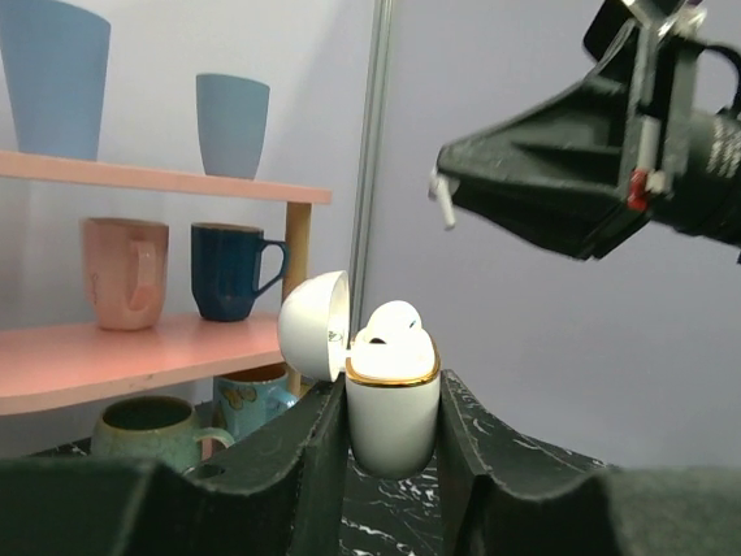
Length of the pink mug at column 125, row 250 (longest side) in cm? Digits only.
11.4
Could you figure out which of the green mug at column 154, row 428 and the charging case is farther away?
green mug
